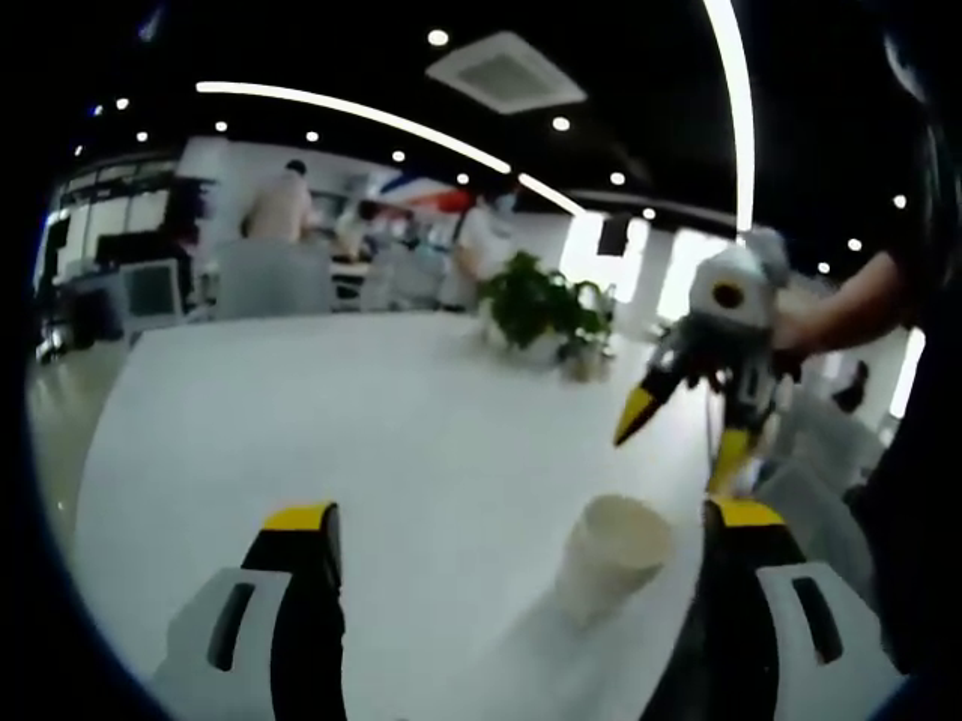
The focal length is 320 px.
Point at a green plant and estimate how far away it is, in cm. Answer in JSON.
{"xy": [535, 301], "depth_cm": 79.4}
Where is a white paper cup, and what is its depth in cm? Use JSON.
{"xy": [612, 518], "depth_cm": 21.5}
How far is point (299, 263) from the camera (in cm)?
87.7
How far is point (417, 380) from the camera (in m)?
0.646
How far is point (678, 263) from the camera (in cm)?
458.0
